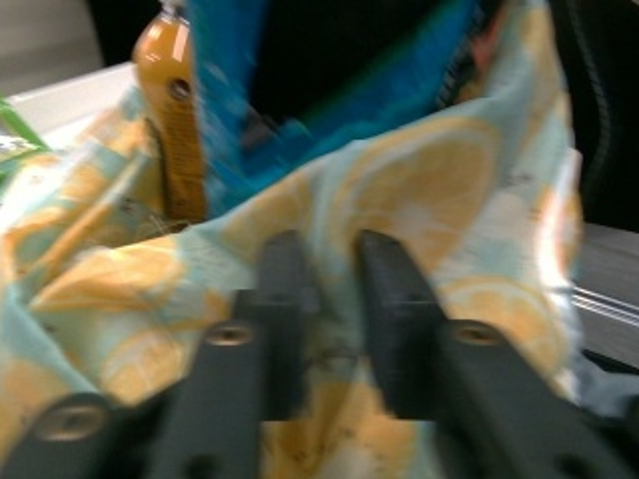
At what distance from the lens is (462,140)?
106 mm

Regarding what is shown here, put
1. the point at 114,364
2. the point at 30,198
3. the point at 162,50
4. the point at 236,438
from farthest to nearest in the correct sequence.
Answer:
the point at 162,50, the point at 30,198, the point at 114,364, the point at 236,438

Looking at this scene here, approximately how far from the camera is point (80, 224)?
0.16m

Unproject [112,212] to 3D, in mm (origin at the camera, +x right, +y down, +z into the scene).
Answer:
(-87, -11, 176)

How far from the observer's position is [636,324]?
4.028 feet

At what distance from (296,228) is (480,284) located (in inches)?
1.80

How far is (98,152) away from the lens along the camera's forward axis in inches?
7.74

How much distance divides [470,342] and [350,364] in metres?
0.04

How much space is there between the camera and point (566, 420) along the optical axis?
0.05 m

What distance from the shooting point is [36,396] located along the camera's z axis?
0.312 feet

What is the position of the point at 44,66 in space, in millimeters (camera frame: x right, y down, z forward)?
(-1009, -635, 1512)

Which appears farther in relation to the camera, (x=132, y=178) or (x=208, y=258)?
(x=132, y=178)

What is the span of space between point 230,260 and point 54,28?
5.982ft

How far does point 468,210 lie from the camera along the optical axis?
0.11m

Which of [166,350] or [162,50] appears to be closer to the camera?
[166,350]

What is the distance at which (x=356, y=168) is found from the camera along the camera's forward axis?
0.329ft

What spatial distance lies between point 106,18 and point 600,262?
1.76 metres

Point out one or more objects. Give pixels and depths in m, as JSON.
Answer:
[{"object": "orange bottle", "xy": [168, 110], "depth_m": 0.200}, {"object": "yellow lemon-print cloth bag", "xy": [404, 188], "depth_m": 0.104}]
